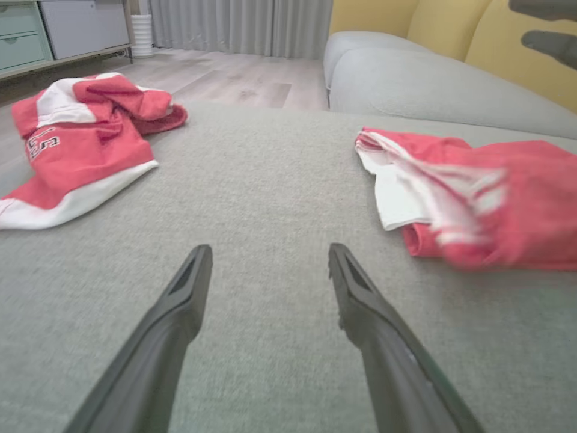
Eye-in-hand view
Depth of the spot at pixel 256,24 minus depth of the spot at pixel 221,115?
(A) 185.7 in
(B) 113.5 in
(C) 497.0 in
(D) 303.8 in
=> (B) 113.5 in
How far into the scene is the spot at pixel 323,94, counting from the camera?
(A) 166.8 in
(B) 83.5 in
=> (B) 83.5 in
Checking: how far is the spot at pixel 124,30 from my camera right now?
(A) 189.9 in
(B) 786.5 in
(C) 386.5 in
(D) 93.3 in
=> (D) 93.3 in
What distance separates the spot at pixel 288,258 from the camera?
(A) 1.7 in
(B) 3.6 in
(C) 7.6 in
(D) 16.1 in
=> (C) 7.6 in
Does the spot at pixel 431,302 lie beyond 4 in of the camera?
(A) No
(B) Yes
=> (B) Yes
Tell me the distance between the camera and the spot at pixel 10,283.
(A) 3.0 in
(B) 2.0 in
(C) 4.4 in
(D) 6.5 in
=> (D) 6.5 in
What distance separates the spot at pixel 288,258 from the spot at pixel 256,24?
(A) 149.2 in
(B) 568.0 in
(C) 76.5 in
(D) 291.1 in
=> (A) 149.2 in
